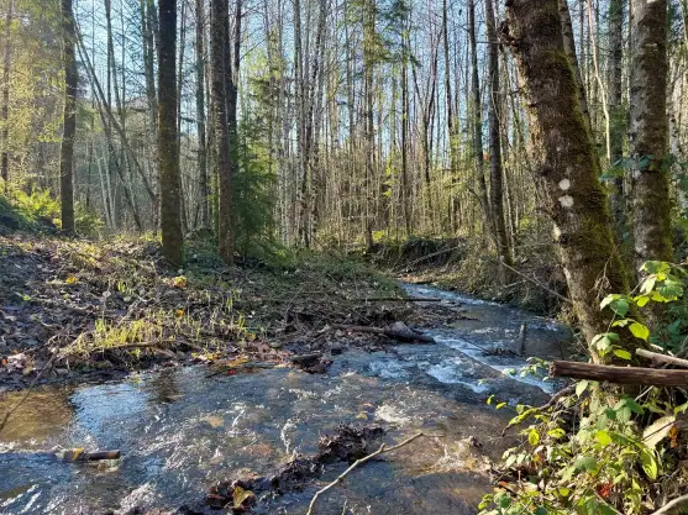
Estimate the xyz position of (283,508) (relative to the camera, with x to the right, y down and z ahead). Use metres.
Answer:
(-0.37, 1.54, 3.01)

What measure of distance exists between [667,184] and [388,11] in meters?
16.9

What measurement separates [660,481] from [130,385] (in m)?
4.77

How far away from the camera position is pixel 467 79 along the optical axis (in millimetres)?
21736

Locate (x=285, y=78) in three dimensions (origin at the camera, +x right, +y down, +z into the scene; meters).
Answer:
(-2.10, -6.50, 17.55)

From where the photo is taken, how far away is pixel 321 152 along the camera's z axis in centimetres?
2512

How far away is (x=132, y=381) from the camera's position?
17.5ft

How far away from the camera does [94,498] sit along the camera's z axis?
3.07 metres

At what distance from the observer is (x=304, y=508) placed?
9.87 ft

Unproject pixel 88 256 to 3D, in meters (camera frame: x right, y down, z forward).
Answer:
(-4.51, -0.02, 8.66)

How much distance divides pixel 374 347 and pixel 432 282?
8.26 meters

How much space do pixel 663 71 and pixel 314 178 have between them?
15100 mm

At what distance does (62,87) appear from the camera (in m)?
12.2

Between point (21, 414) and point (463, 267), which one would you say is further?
point (463, 267)

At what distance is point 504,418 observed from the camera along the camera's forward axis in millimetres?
4404

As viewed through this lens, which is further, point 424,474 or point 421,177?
point 421,177

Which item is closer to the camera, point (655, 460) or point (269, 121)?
point (655, 460)

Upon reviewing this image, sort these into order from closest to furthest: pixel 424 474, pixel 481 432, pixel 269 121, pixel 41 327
pixel 424 474 < pixel 481 432 < pixel 41 327 < pixel 269 121

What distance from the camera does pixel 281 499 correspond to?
311 centimetres

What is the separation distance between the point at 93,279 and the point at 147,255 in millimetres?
1996

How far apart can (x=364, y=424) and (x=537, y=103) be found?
2986 millimetres

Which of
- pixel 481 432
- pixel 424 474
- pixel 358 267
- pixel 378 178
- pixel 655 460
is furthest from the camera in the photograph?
pixel 378 178

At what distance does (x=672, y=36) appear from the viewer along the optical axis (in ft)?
24.3
